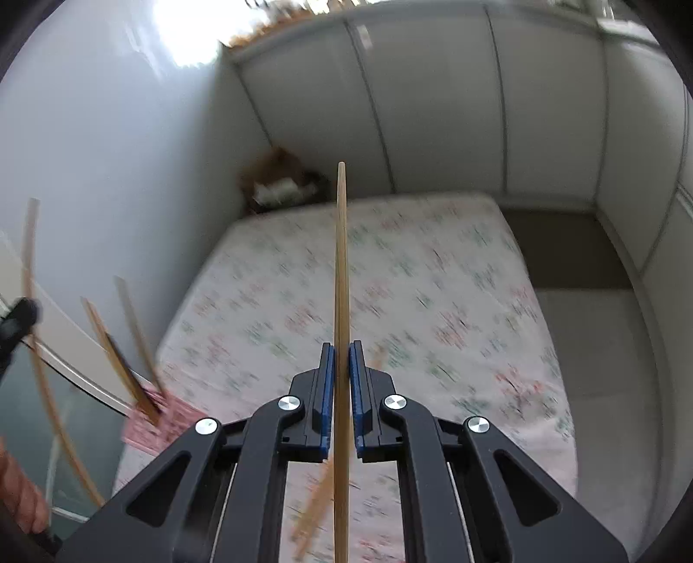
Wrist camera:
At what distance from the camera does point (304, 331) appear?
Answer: approximately 14.0 inches
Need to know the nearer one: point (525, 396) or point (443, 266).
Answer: point (525, 396)
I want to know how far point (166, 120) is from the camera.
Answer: approximately 18.4 inches
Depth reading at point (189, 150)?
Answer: approximately 21.9 inches
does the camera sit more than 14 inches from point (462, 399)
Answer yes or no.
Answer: no
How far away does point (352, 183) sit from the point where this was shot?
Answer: approximately 36.3 inches
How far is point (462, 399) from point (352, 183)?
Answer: approximately 33.4 inches
